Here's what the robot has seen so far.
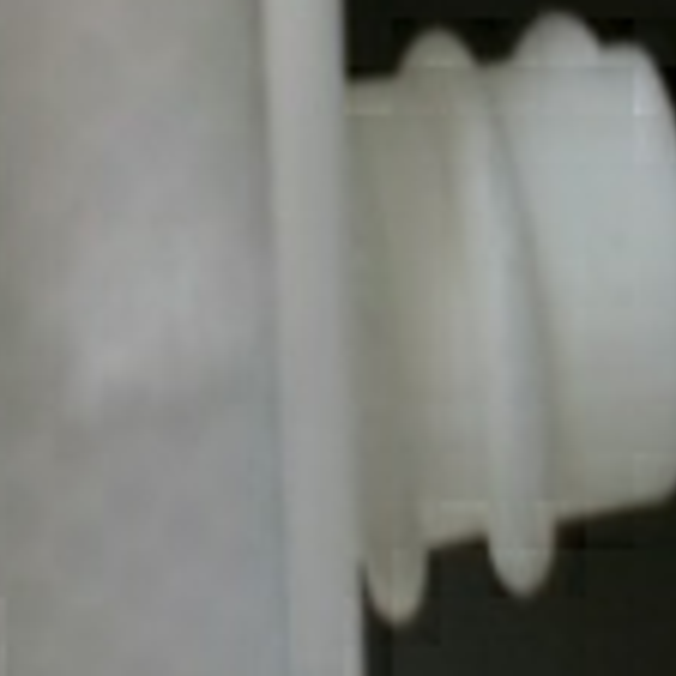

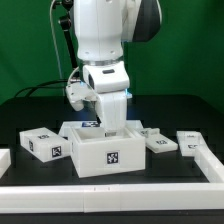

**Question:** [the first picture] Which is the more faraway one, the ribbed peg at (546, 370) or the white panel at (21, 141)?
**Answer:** The white panel.

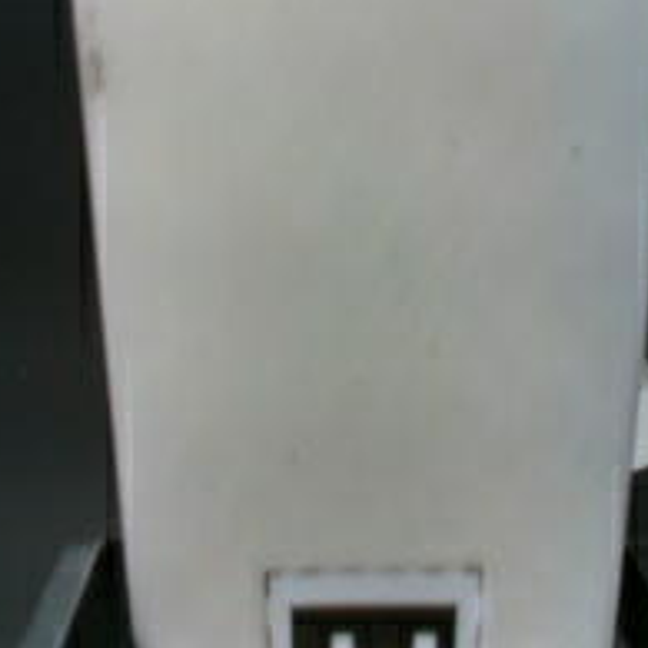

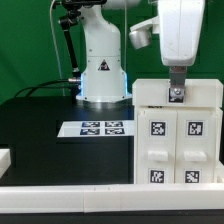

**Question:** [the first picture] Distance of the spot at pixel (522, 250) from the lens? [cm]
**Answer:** The spot at pixel (522, 250) sits about 6.5 centimetres away.

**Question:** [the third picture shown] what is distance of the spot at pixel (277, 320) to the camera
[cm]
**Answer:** I'd estimate 6.1 centimetres.

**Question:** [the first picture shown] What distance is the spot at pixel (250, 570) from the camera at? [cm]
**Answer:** It's about 11.1 centimetres away.

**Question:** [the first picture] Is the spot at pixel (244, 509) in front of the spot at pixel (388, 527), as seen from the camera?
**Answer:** No

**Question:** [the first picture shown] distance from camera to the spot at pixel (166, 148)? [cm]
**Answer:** 9.7 centimetres, roughly.

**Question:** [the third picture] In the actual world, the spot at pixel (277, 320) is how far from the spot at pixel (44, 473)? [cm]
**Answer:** About 23.7 centimetres, straight-line.

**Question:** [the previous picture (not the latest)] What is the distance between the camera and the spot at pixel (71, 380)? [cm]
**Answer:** Its depth is about 24.5 centimetres.

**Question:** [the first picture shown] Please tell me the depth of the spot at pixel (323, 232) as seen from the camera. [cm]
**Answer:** Depth: 5.5 centimetres.

